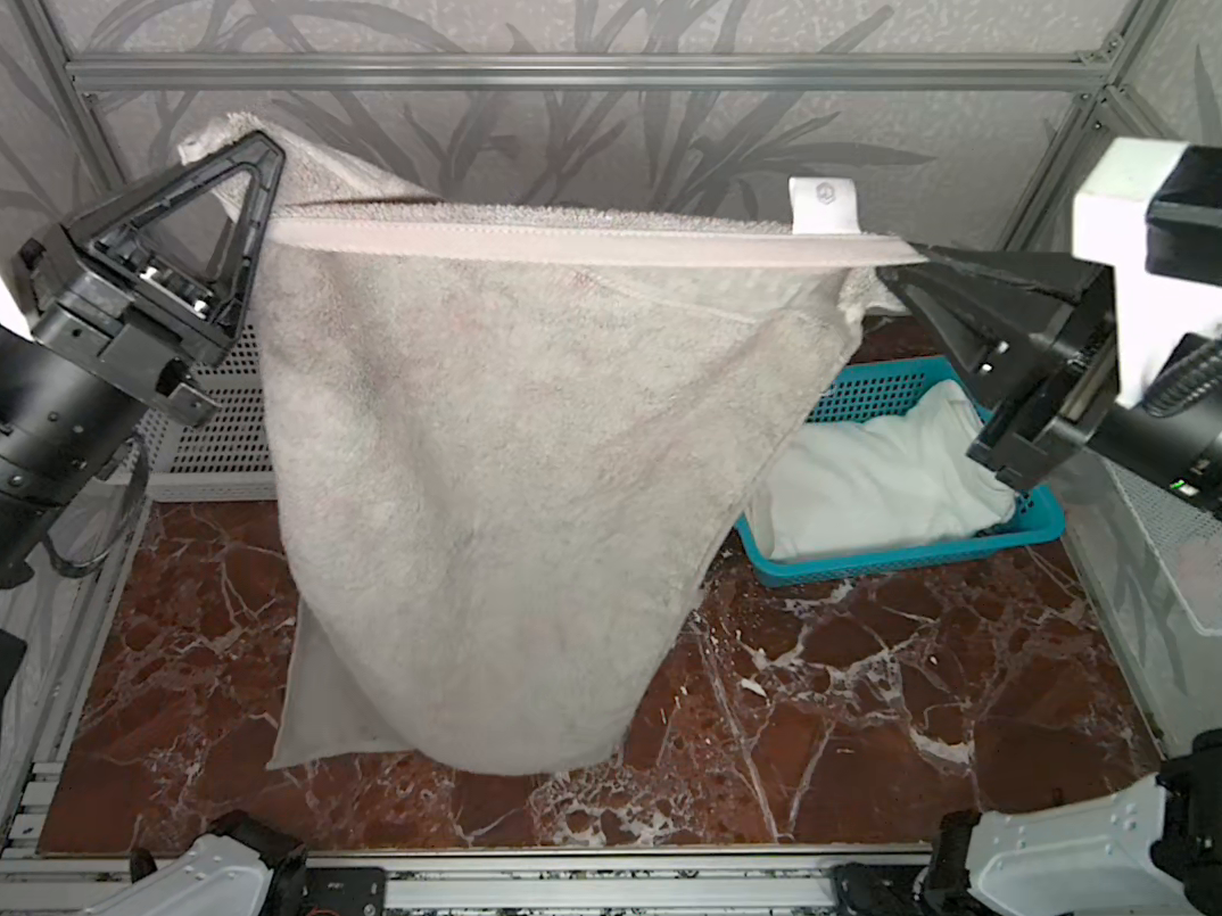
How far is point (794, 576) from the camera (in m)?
0.94
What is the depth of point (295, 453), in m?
0.45
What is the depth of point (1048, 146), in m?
1.07
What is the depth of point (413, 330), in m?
0.45
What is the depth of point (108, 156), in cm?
104.2
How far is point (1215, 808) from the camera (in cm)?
46.8
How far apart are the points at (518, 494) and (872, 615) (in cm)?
57.6
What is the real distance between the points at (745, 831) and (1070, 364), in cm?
63.9
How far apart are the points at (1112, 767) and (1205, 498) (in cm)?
71.0
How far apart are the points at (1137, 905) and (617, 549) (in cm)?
39.9
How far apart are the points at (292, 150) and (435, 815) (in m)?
0.70
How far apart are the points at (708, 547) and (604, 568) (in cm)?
8.8
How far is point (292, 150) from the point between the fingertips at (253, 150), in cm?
1.5
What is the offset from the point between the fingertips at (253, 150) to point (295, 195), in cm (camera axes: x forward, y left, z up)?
0.9, -1.4, -1.5
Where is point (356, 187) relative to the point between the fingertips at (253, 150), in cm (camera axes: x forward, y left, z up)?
2.3, -3.6, -0.9
